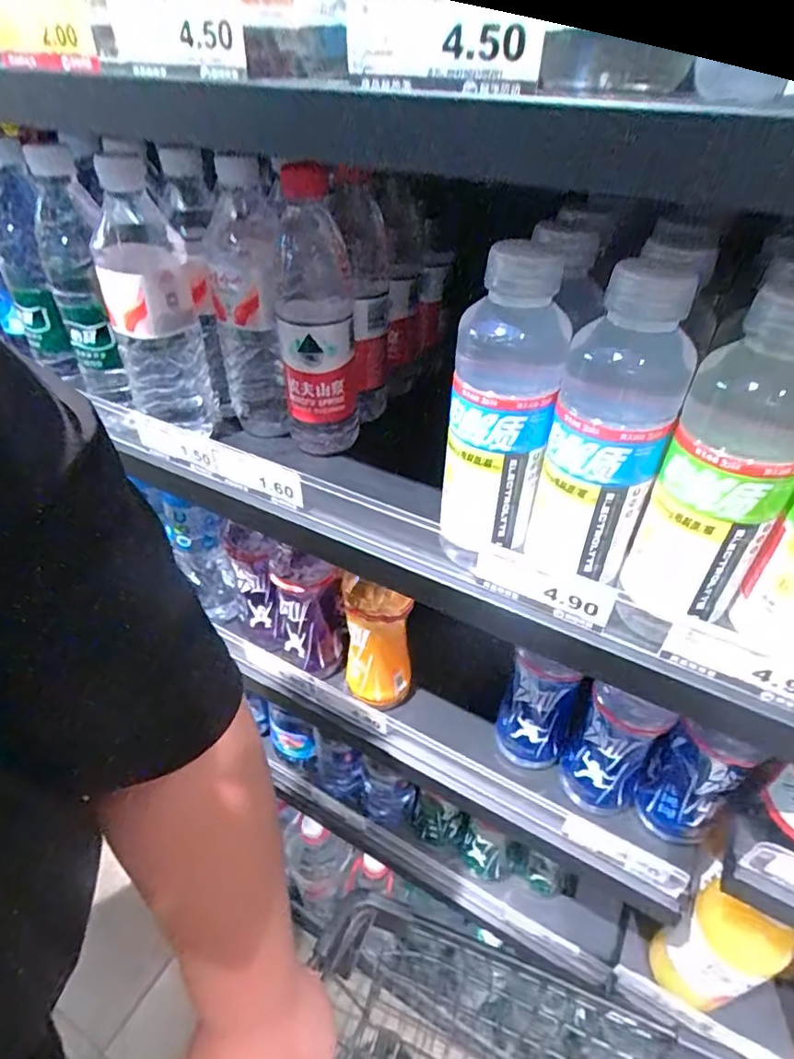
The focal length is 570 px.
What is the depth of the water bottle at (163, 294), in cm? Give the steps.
Opposite edges: (118, 153), (174, 425)
True span ≈ 23.1 cm
Span in the image = √((174 − 118)² + (425 − 153)²) = 278 px
Depth = focal length × true span ÷ span in the image = 570 × 23.1 ÷ 278 = 47.4 cm
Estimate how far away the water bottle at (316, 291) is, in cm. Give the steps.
Opposite edges: (307, 161), (320, 457)
True span ≈ 24.6 cm
Span in the image = √((320 − 307)² + (457 − 161)²) = 296 px
Depth = focal length × true span ÷ span in the image = 570 × 24.6 ÷ 296 = 47.4 cm
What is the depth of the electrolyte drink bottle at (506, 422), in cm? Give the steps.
Opposite edges: (533, 241), (459, 562)
True span ≈ 20.9 cm
Span in the image = √((533 − 459)² + (562 − 241)²) = 329 px
Depth = focal length × true span ÷ span in the image = 570 × 20.9 ÷ 329 = 36.2 cm
